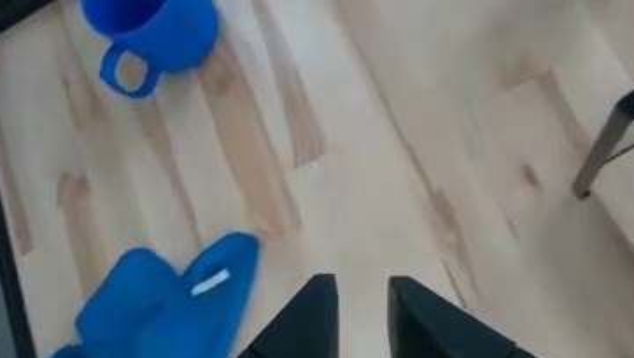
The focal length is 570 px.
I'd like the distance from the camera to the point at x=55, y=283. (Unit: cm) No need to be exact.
I'd say 52 centimetres.
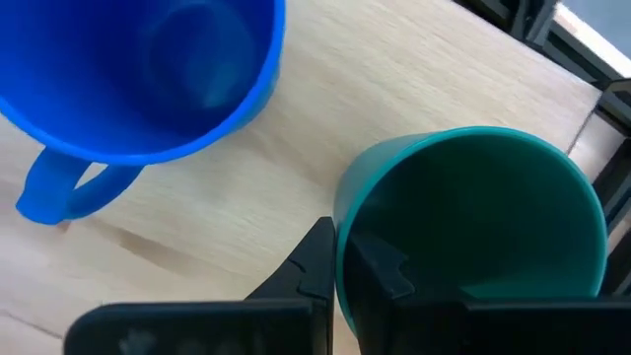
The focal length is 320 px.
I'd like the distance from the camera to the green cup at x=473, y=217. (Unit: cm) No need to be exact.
I'd say 14 centimetres.
